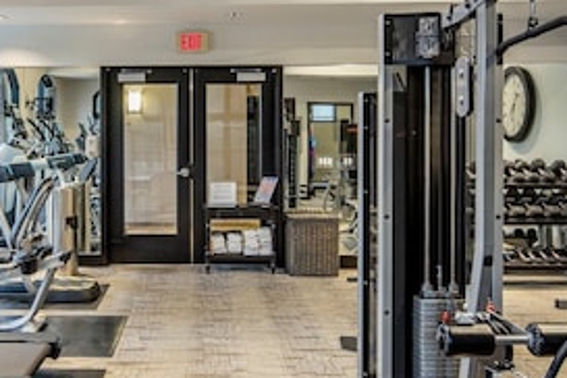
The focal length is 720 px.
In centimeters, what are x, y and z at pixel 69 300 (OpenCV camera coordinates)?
(-184, 95, 603)

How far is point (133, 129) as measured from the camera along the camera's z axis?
7.86 m

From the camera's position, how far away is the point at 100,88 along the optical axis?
7687 millimetres

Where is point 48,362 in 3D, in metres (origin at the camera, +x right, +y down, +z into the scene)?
(-1.47, 1.08, 4.39)

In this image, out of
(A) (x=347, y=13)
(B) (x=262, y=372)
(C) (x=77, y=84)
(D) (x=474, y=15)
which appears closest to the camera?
(D) (x=474, y=15)

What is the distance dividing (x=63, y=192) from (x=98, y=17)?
1.75m

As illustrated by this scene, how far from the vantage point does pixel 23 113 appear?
27.7 feet

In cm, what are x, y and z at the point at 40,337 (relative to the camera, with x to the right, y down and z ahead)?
(-145, 89, 418)

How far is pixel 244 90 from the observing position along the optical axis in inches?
311

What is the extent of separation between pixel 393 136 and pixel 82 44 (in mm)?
4810

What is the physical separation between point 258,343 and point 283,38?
3698mm

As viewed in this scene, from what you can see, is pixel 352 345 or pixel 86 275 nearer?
pixel 352 345

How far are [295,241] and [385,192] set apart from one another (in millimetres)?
3948

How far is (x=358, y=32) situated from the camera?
7609 millimetres

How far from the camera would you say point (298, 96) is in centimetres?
847

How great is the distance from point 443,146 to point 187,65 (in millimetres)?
4458

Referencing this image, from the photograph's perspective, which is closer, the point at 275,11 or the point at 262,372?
the point at 262,372

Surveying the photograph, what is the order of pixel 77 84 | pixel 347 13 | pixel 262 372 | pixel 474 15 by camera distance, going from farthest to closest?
pixel 77 84
pixel 347 13
pixel 262 372
pixel 474 15

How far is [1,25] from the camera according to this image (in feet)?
23.8

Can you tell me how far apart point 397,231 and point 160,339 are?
2.12 metres

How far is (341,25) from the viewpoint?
7578 mm

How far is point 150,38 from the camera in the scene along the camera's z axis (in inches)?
300

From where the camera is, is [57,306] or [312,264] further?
[312,264]
